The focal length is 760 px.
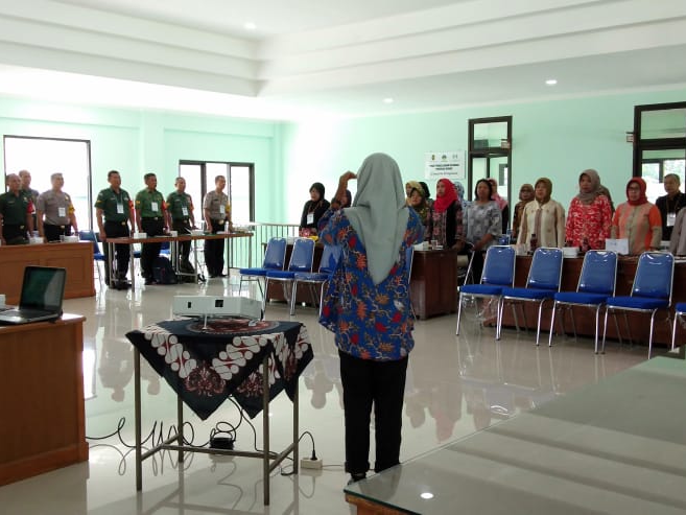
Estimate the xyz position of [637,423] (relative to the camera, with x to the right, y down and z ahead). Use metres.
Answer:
(0.79, 0.45, 2.02)

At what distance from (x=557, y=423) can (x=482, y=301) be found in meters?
6.17

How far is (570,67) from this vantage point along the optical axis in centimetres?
904

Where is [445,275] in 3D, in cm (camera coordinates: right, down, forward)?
(111, 19, 819)

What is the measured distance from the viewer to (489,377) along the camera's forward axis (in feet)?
18.0

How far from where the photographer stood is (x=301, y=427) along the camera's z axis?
4.25 meters

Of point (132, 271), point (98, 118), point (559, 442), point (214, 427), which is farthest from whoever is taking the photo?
point (98, 118)

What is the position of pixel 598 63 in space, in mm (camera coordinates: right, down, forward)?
(2986, -2267, 8766)

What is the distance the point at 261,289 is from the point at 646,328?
4.58 m

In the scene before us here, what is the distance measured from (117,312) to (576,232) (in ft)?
16.3

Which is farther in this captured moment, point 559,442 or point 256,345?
point 256,345

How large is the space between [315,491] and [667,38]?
6.44 metres

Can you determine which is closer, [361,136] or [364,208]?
[364,208]

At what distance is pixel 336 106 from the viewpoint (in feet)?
42.5

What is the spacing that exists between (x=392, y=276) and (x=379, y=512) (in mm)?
1561

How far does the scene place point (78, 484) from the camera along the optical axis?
346 cm

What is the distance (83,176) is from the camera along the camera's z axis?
1327cm

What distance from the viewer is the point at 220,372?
314cm

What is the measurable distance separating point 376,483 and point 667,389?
124cm

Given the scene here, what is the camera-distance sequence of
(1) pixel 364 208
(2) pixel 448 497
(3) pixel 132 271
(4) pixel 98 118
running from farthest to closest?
(4) pixel 98 118 → (3) pixel 132 271 → (1) pixel 364 208 → (2) pixel 448 497

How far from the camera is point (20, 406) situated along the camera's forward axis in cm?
350

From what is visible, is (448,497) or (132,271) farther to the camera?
(132,271)

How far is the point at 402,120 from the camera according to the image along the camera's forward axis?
13833mm
